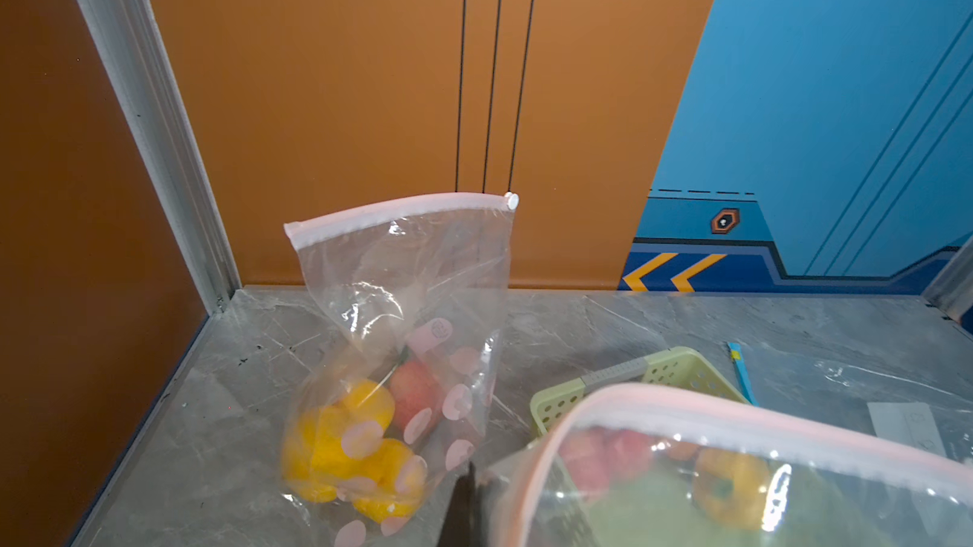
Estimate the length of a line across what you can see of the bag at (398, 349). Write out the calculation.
Real span: about 25.5 cm
Edge pixels: (395, 531), (401, 198)
Span in pixels = sqrt((401 - 395)^2 + (531 - 198)^2) = 333 px
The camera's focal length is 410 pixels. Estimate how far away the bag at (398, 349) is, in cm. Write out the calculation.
Distance = focal length * real span / span in pixels = 410 * 25.5 / 333 = 31.4 cm
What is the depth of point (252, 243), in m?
0.580
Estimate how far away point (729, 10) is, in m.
0.455
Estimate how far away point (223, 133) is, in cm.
48.9
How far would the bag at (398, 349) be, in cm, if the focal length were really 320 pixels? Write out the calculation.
Distance = focal length * real span / span in pixels = 320 * 25.5 / 333 = 24.5 cm
